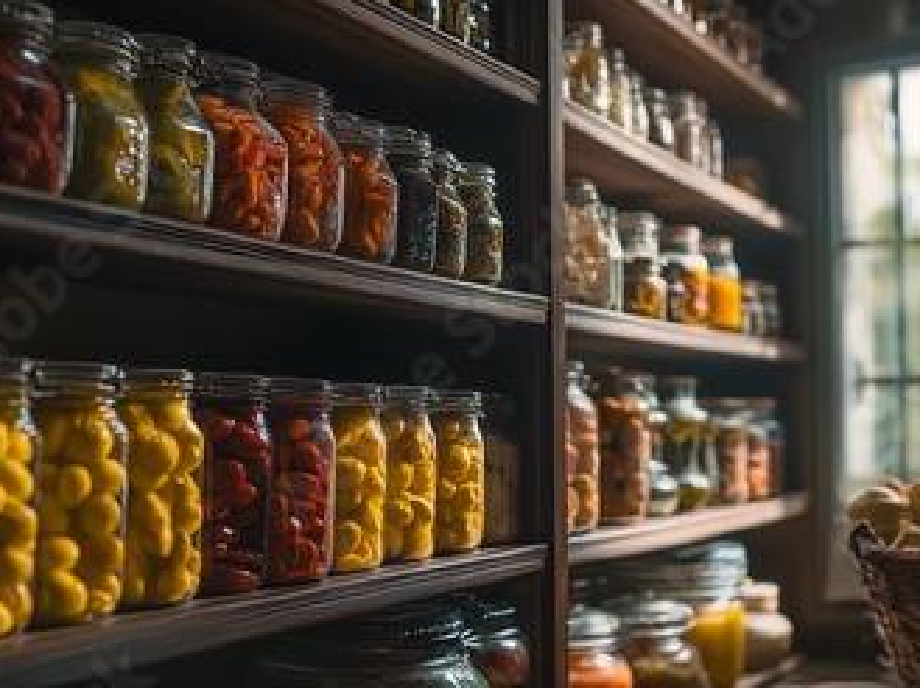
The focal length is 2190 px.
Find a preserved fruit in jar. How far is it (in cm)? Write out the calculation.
Location: (79, 493)
Edges: (79, 364), (79, 622)
Span in pixels = 622 − 364 = 258 px
Actual span ≈ 19.9 cm
Depth = focal length × actual span / span in pixels = 2190 × 19.9 / 258 = 168.9 cm
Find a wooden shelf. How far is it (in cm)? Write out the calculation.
Location: (683, 529)
Edges: (569, 552), (806, 504)
Span in pixels = √((806 − 569)² + (552 − 504)²) = 242 px
Actual span ≈ 28.6 cm
Depth = focal length × actual span / span in pixels = 2190 × 28.6 / 242 = 258.8 cm
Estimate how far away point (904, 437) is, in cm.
322.0
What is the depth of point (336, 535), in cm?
194.7
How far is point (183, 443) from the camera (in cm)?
177.8
